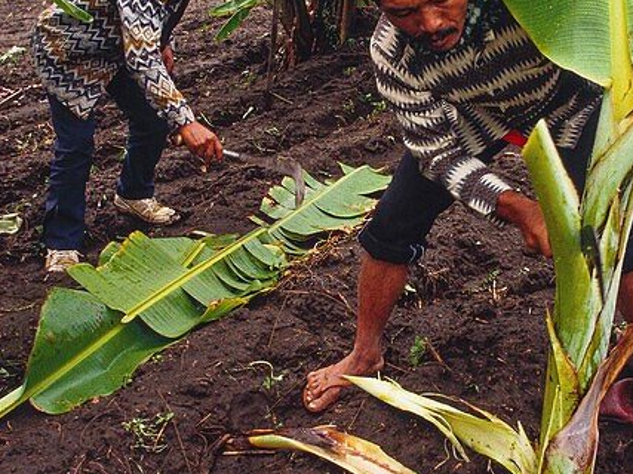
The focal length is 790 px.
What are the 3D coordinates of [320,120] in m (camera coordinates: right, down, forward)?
(0.04, -0.71, 4.78)

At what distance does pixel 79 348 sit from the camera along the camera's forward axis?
1976 mm

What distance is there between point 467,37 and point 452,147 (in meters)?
0.30

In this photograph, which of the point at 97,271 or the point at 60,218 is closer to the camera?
the point at 97,271

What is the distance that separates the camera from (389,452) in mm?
2263

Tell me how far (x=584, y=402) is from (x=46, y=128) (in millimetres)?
4331

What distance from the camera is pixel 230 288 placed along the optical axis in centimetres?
232

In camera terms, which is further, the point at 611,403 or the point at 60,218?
the point at 60,218

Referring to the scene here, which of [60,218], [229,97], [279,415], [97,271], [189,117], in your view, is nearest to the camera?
[97,271]

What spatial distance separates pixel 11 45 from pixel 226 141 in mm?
3528

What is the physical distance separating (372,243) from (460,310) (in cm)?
68

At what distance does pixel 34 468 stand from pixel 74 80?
5.53 feet

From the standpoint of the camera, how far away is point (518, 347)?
2589 mm

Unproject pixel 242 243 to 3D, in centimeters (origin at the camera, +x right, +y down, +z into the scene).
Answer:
(-21, 1, 244)

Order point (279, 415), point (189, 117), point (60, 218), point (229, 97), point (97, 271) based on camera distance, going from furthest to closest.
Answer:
point (229, 97)
point (60, 218)
point (189, 117)
point (279, 415)
point (97, 271)

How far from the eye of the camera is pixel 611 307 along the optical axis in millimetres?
1542

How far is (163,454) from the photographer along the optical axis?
2434mm

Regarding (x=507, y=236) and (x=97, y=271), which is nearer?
(x=97, y=271)

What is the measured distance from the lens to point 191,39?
6.84 metres

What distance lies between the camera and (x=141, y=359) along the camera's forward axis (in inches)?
79.0

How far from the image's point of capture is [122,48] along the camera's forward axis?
3.44 metres

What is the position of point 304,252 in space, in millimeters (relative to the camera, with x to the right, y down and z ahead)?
(-25, 45, 2705)

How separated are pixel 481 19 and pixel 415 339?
45.0 inches
